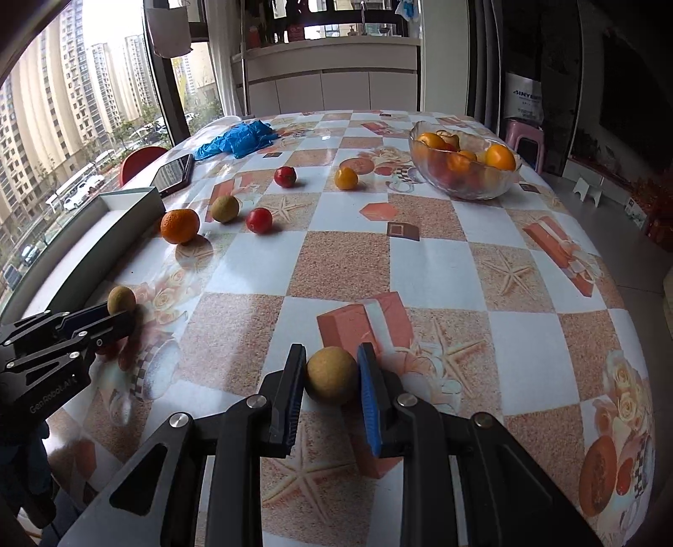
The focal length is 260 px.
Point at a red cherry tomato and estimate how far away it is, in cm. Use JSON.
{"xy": [260, 219], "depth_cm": 19.6}
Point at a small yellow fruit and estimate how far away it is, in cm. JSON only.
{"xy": [120, 298], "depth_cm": 14.7}
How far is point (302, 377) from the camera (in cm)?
10.1
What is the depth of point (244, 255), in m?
0.191
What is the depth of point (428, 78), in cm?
99.0
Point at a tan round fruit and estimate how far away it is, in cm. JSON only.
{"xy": [332, 375], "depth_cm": 10.2}
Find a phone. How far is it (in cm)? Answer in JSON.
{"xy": [173, 175], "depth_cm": 33.2}
